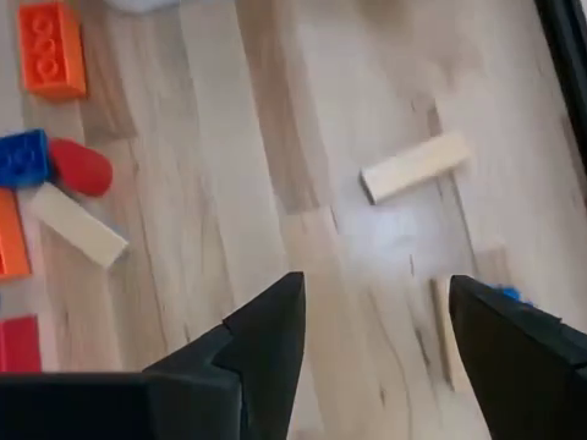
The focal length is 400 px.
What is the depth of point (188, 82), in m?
0.30
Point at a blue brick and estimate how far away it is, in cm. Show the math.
Position in the image: (12, 160)
Edges: (8, 135), (15, 187)
Size in pixels = √((15 - 8)² + (187 - 135)²) = 52 px
Real size ≈ 3.7 cm
Distance from the camera = focal length · real size / size in pixels = 400 · 3.7 / 52 = 28.5 cm
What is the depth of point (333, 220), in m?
0.29
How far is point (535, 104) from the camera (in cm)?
29.6
